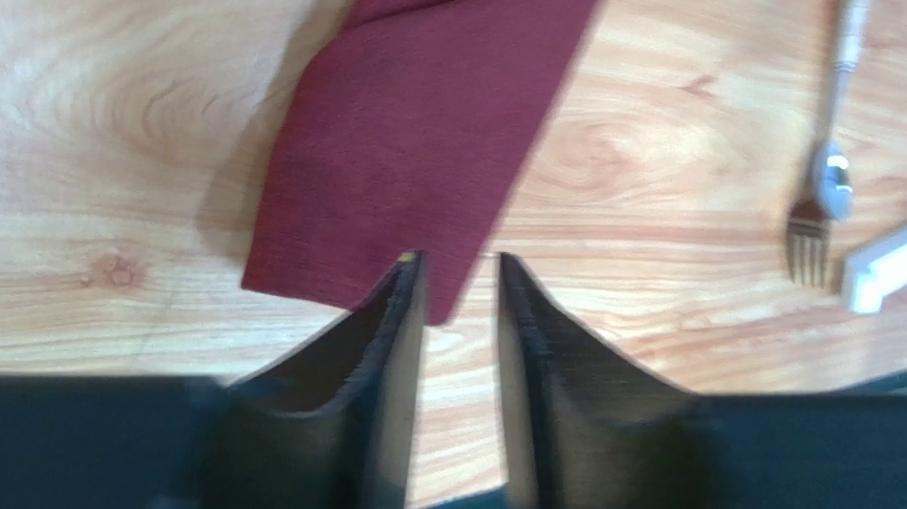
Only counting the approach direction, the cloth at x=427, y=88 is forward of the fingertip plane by 7 centimetres.
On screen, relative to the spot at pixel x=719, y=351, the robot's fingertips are higher.
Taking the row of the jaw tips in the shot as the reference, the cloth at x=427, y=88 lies above it.
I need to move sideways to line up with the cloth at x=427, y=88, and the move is 1 centimetre to the left.
